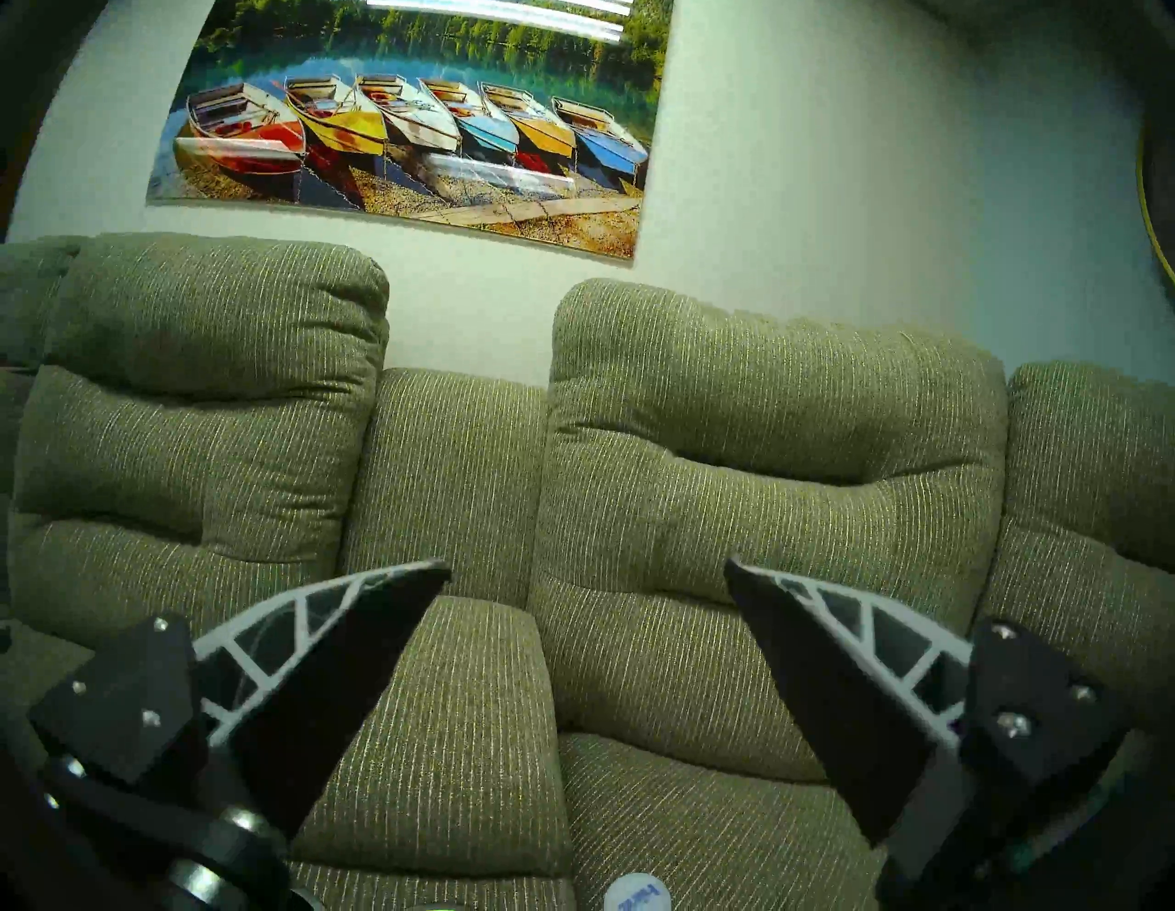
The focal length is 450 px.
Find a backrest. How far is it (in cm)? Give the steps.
Pixel: (838, 453)
Opposite edges: (540, 503), (983, 579)
Size in pixels = √((983 − 540)² + (579 − 503)²) = 449 px
True size ≈ 63.7 cm
Depth = focal length × true size / size in pixels = 450 × 63.7 / 449 = 63.8 cm
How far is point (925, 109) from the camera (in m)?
1.057
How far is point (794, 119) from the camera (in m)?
1.020
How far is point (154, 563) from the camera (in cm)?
50.1
